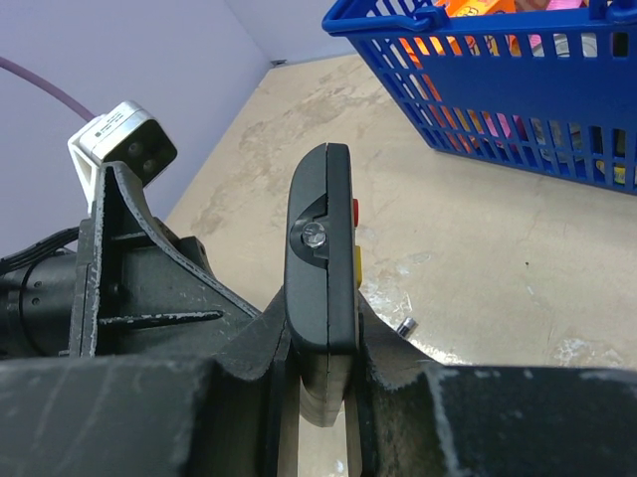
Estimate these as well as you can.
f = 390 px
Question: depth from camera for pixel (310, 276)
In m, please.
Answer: 0.073 metres

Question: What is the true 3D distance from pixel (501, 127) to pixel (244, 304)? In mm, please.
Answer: 309 millimetres

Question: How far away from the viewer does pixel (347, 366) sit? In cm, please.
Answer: 7.8 centimetres

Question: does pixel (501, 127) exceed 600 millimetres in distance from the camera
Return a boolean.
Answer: False

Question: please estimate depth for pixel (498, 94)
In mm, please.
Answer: 325 millimetres

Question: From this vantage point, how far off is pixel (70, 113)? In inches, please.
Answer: 26.4 inches

